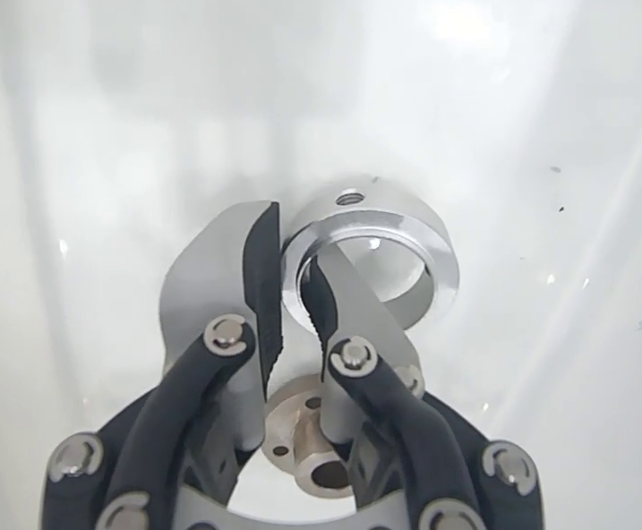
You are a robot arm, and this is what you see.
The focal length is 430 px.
Q: I need to know if the collar located at x=389, y=233 is closer than 8 centimetres to the camera. Answer yes or no.
A: no
Q: Tell me how far it is between the hub located at x=307, y=439 and the point at x=641, y=454. [centimeters] No need to be exact.
A: From the hub located at x=307, y=439 to the point at x=641, y=454 it is 17 centimetres.
Q: hey which is further back, the hub located at x=307, y=439 or the point at x=61, y=83
A: Comparing the hub located at x=307, y=439 with the point at x=61, y=83, the object at greater depth is the hub located at x=307, y=439.
Q: From the camera, how far is the point at x=496, y=201? [centimeters] No need to be exact.
A: Relative to the camera, the point at x=496, y=201 sits at a depth of 13 centimetres.
Q: Distance of the point at x=14, y=507 relative to the point at x=336, y=314? [centimeters] No need to be exact.
A: The point at x=336, y=314 and the point at x=14, y=507 sit about 20 centimetres from each other.
Q: How far back is the point at x=641, y=454 relative to the point at x=176, y=445, as seen by the camera? [centimeters] No need to be exact.
A: Seen from the camera, the point at x=641, y=454 lies further off than the point at x=176, y=445 by about 14 centimetres.
Q: the point at x=9, y=146 further than 8 centimetres from cam
Answer yes or no.
A: yes
